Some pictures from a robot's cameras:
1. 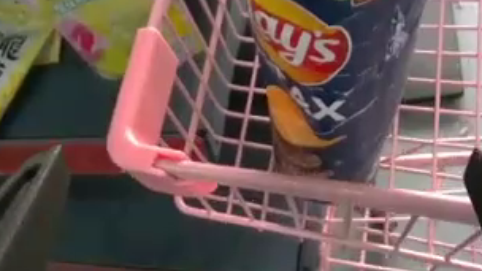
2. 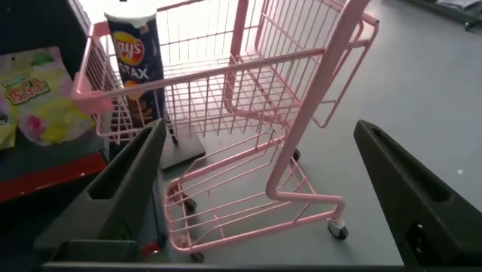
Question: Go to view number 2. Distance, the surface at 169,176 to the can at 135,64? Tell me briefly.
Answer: Roughly 843mm in a straight line.

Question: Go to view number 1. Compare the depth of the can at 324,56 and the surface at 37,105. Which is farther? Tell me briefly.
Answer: The surface at 37,105, I'd say.

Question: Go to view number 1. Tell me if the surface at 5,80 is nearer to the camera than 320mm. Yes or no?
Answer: No.

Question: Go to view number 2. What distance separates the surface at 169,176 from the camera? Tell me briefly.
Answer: Roughly 1138mm from the viewpoint.

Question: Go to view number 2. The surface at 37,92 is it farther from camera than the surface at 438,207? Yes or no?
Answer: Yes.

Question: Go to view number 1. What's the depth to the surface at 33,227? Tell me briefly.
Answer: Around 97mm.

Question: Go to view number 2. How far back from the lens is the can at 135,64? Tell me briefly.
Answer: 364mm from the camera.

